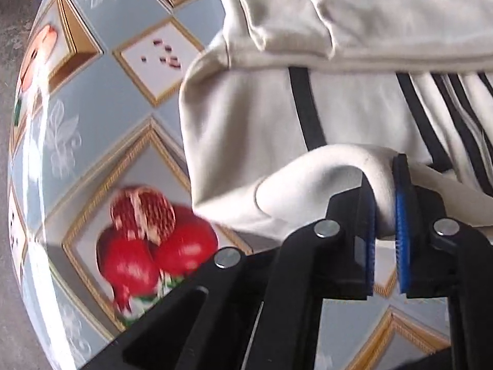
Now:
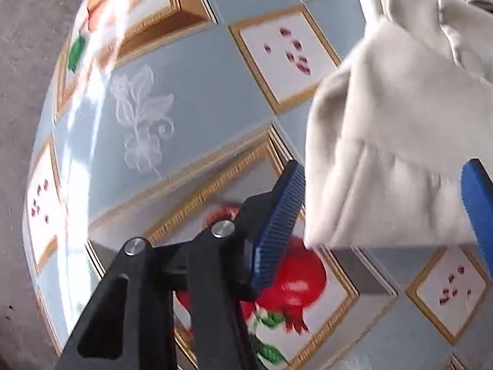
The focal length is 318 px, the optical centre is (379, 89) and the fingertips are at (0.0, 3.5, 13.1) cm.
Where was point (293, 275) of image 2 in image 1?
[185, 240]
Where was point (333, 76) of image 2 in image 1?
[194, 64]
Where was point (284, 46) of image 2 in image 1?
[157, 53]
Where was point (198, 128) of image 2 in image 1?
[98, 135]
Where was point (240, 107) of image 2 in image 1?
[126, 110]
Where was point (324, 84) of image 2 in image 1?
[187, 73]
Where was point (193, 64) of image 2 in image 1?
[89, 88]
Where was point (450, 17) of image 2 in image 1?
out of view
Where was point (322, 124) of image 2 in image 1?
[190, 106]
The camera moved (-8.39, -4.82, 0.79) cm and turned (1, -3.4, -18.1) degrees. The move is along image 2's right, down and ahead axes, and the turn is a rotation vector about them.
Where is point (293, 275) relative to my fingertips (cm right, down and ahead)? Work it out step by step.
In image 1: (185, 240)
Lens distortion: too large to triangulate
Depth ≈ 15.0 cm
Right of the camera ≈ -4.8 cm
Down from the camera ≈ 10.3 cm
Offset = (right, down, depth) - fingertips = (-4.8, 10.3, 15.0) - (0.0, 3.5, 13.1) = (-4.8, 6.8, 1.9) cm
Between the fingers? no
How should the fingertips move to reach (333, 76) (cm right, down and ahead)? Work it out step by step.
In image 1: (194, 64)
Lens distortion: too large to triangulate
Depth ≈ 20.7 cm
Right of the camera = (x - centre x) * depth / focal length = (333 - 379) * 20.7 / 318 = -3.0 cm
Down from the camera = (y - centre y) * depth / focal length = (76 - 89) * 20.7 / 318 = -0.8 cm
Offset = (right, down, depth) - fingertips = (-3.0, -0.8, 20.7) - (0.0, 3.5, 13.1) = (-3.0, -4.3, 7.6) cm
Between the fingers? no
